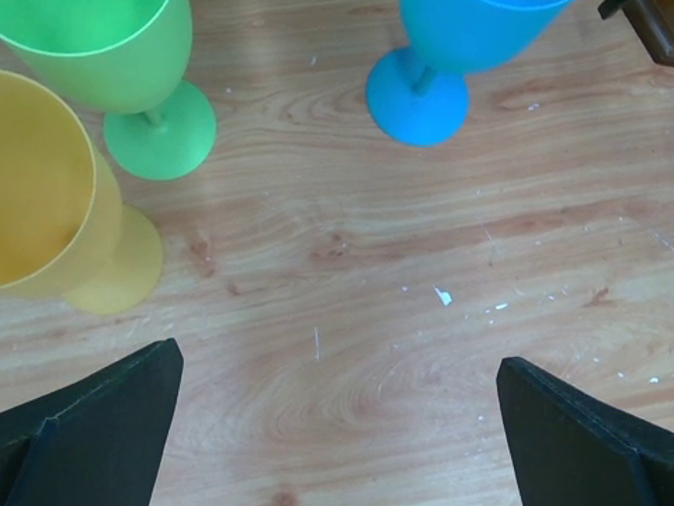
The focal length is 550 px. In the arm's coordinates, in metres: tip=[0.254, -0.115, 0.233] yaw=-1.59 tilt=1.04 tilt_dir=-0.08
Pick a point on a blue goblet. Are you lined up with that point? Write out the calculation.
Blue goblet: pixel (473, 6)
Spot straight below the gripper: (305, 373)
Offset right in the picture ≈ 0.060 m
Offset up in the picture ≈ 0.154 m
Picture right, in the arm's axes = (cos(yaw), sin(yaw)) = (cos(-1.59), sin(-1.59)) = (-0.019, -1.000)
Picture up, in the arm's axes = (-sin(yaw), cos(yaw)) = (1.000, -0.019)
Move = offset right × picture right + offset up × picture up = 0.060 × (-0.019, -1.000) + 0.154 × (1.000, -0.019) = (0.153, -0.063) m
New position = tip + move = (0.254, -0.115) + (0.153, -0.063) = (0.407, -0.178) m
Length of the move = √(0.153² + (-0.063)²) = 0.165 m
Lined up (within 0.02 m)? 0.165 ≥ 0.02, so no
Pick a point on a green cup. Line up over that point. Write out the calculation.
Green cup: pixel (96, 20)
Spot straight below the gripper: (305, 373)
Offset right in the picture ≈ -0.120 m
Offset up in the picture ≈ 0.179 m
Picture right, in the arm's axes = (cos(yaw), sin(yaw)) = (cos(-1.59), sin(-1.59)) = (-0.019, -1.000)
Picture up, in the arm's axes = (-sin(yaw), cos(yaw)) = (1.000, -0.019)
Move = offset right × picture right + offset up × picture up = -0.120 × (-0.019, -1.000) + 0.179 × (1.000, -0.019) = (0.181, 0.117) m
New position = tip + move = (0.254, -0.115) + (0.181, 0.117) = (0.435, 0.002) m
Length of the move = √(0.181² + 0.117²) = 0.216 m
Lined up before the move (within 0.02 m)? 0.216 ≥ 0.02, so no
